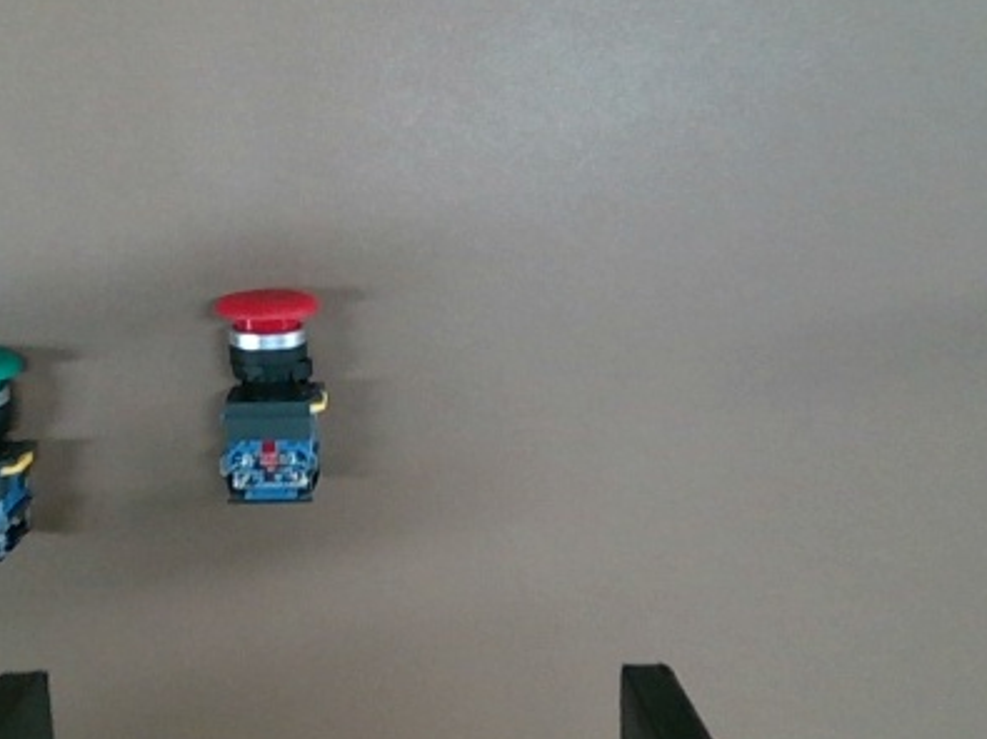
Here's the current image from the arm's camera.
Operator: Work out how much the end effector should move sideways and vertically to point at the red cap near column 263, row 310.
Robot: 3.7 centimetres to the left, then 4.5 centimetres up
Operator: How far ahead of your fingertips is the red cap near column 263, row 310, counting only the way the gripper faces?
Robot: About 19.8 centimetres
